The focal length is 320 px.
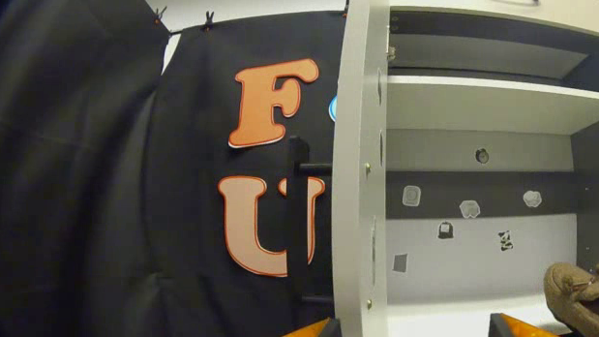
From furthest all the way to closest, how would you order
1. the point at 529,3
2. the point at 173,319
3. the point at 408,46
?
the point at 173,319, the point at 408,46, the point at 529,3

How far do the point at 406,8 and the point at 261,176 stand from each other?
69.7 centimetres

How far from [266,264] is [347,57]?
88.0 centimetres

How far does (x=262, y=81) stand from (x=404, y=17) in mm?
639

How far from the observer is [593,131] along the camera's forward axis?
1.495 feet

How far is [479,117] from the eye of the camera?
0.557 m

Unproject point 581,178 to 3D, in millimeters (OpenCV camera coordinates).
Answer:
(655, 22, 508)

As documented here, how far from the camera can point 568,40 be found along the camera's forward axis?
415 mm

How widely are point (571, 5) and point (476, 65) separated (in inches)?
12.09

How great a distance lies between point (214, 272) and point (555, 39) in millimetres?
1230

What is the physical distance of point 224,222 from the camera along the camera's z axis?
1.009 m

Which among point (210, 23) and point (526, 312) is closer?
point (526, 312)

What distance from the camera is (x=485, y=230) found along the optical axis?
0.605m

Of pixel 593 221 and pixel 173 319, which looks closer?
pixel 593 221

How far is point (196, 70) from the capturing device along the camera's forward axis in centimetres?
115.1

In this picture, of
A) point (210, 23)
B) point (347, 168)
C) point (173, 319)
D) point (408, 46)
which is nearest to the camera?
point (347, 168)

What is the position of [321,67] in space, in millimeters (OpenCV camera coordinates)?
(58, -400, 1042)

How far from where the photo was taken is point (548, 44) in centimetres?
45.8

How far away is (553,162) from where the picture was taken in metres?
0.578

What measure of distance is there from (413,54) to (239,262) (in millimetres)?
865

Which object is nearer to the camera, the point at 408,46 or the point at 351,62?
the point at 351,62

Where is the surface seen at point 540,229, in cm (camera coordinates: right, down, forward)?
(57.0, 17.1, 56.7)

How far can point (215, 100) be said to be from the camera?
3.603 feet
